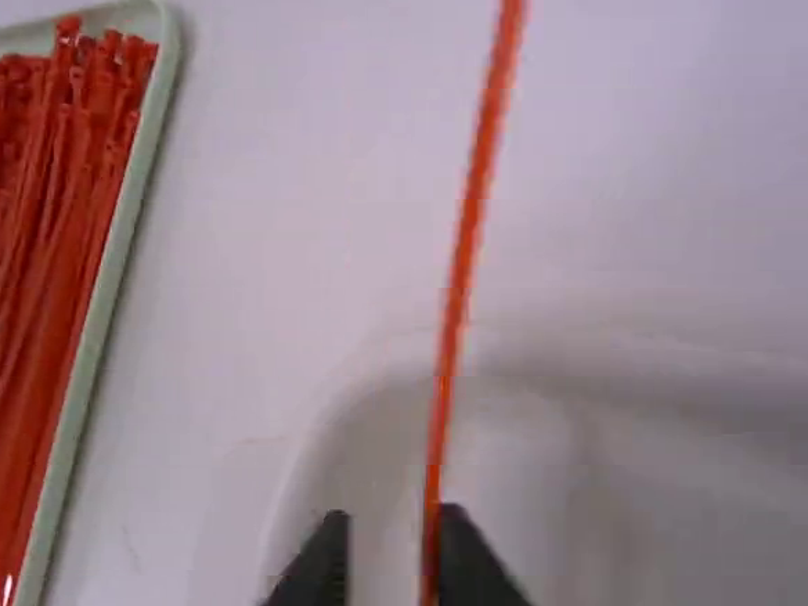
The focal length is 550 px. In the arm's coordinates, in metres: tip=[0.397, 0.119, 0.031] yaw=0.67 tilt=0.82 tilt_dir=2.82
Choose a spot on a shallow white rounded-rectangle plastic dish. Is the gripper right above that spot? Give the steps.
Shallow white rounded-rectangle plastic dish: pixel (147, 20)
Where the gripper would land: (394, 537)
Error right in the picture ≈ -0.176 m
Error up in the picture ≈ 0.232 m
Picture right, in the arm's axes = (cos(yaw), sin(yaw)) = (cos(0.67), sin(0.67)) = (0.784, 0.621)
Picture up, in the arm's axes = (-sin(yaw), cos(yaw)) = (-0.621, 0.784)
Move = error right × picture right + error up × picture up = -0.176 × (0.784, 0.621) + 0.232 × (-0.621, 0.784) = (-0.282, 0.073) m
Target = tip + move = (0.397, 0.119) + (-0.282, 0.073) = (0.115, 0.192) m
Distance to move = √((-0.282)² + 0.073²) = 0.291 m
Lined up (within 0.02 m)? 0.291 ≥ 0.02, so no
